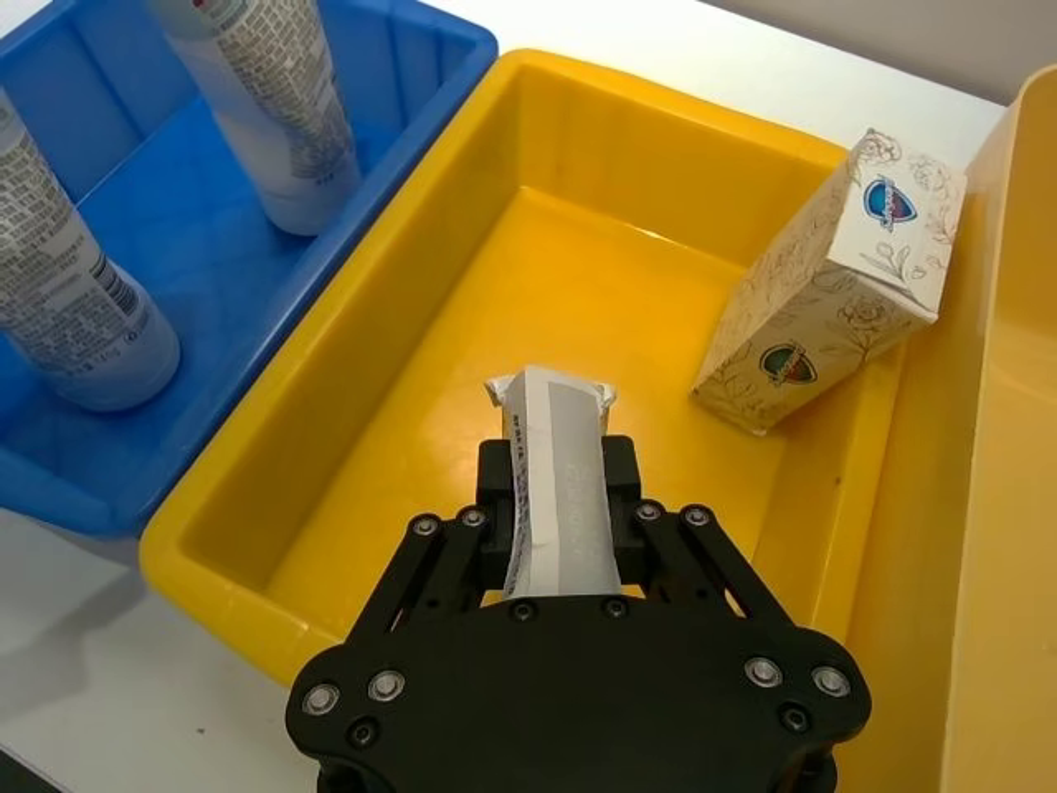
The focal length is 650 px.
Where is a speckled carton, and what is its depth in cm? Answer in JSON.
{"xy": [824, 281], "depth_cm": 18.1}
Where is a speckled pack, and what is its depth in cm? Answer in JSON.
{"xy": [552, 420], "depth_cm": 14.5}
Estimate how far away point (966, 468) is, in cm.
14.0
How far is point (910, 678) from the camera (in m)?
0.130
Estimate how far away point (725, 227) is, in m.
0.281
